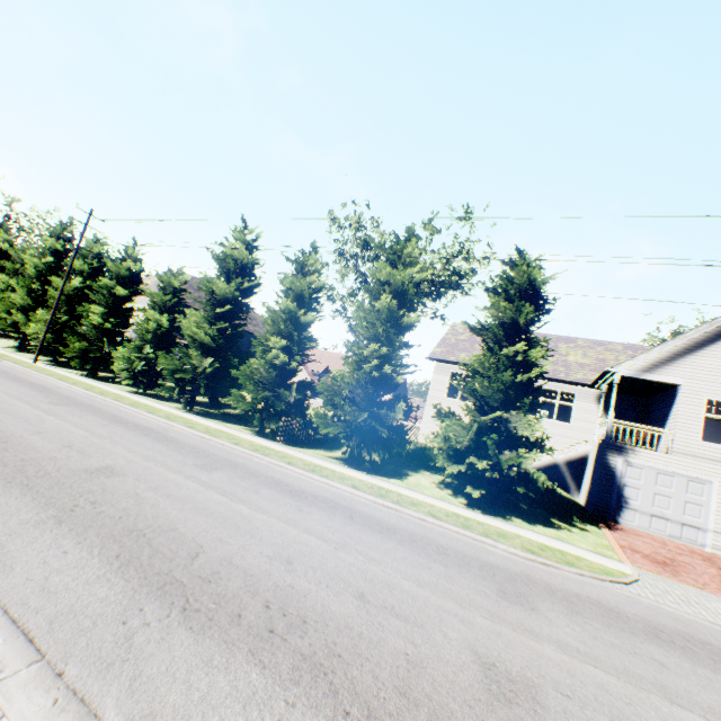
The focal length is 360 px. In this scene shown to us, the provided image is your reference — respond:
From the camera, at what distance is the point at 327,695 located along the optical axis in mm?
3289

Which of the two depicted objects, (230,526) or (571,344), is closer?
(230,526)

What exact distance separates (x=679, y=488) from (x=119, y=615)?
20302 mm

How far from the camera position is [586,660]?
16.5 ft

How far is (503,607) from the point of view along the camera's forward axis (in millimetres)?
6027

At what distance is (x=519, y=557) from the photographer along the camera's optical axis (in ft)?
30.2

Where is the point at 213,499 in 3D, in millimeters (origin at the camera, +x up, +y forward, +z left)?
(-2935, 7605, 3102)

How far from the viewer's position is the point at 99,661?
3.04 metres

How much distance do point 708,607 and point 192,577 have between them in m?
11.8

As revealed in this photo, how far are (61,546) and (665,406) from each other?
2289 centimetres

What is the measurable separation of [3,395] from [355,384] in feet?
42.6

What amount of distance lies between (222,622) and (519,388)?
43.7 ft

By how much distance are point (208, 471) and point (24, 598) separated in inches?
246

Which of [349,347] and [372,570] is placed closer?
[372,570]

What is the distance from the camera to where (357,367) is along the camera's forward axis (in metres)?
16.2

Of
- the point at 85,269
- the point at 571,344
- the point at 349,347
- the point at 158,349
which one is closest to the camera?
the point at 349,347

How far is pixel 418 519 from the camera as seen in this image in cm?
1027

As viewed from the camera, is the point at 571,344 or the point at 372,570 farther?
the point at 571,344

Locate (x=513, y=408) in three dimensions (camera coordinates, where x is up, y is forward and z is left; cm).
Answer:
(-187, 1405, -595)

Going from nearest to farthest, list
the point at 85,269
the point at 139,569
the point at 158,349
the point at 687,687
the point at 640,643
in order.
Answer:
the point at 139,569
the point at 687,687
the point at 640,643
the point at 158,349
the point at 85,269

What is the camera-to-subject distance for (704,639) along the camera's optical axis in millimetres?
6824

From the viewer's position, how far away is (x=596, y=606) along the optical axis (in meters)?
7.10

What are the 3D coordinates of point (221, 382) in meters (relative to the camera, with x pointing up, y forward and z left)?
(-1.29, 21.12, 8.15)
